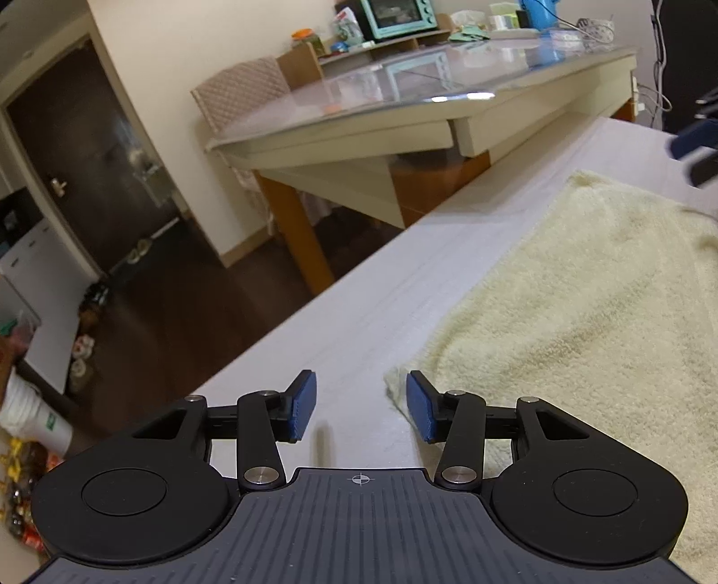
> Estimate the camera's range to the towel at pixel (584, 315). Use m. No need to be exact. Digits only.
0.16
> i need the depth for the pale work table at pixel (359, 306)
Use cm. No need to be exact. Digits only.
23
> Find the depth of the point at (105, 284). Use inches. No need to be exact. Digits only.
91
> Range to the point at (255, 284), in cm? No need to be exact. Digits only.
156
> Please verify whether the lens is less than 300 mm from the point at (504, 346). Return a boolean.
true
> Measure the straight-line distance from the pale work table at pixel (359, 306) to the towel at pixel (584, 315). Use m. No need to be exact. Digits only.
0.15
